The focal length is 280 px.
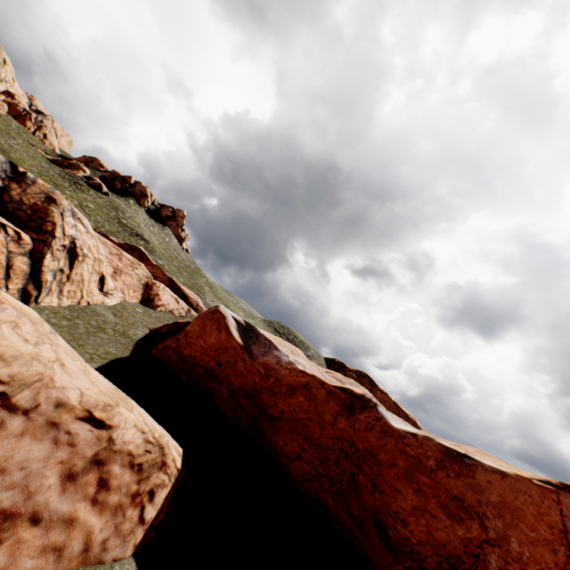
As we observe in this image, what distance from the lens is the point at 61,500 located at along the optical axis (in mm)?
7465

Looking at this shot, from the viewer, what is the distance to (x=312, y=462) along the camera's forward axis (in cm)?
1547

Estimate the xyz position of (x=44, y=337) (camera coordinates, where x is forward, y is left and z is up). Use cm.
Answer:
(1009, 853, -188)

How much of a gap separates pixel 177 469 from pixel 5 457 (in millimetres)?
5097

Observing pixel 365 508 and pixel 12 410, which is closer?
pixel 12 410

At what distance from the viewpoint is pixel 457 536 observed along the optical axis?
11375mm

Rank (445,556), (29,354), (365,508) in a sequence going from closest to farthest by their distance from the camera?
1. (29,354)
2. (445,556)
3. (365,508)

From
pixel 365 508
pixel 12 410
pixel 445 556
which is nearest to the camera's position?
pixel 12 410

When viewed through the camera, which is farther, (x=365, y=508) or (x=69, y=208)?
(x=69, y=208)

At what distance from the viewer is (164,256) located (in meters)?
53.4

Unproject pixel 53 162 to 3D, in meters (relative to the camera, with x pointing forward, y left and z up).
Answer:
(54.75, 44.40, 23.53)

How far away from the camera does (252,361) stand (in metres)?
17.0

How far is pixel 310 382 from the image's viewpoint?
15.3m

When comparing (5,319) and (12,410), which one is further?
(5,319)

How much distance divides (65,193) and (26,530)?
161 ft

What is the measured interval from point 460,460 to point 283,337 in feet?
160

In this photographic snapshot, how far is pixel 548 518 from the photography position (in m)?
11.4

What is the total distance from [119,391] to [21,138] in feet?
208

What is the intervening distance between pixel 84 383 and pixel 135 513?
431 centimetres

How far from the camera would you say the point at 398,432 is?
43.0 feet

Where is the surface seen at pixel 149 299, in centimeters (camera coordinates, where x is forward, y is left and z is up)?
(2859, 1363, -147)

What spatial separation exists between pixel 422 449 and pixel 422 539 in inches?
140

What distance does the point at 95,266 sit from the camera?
21109mm
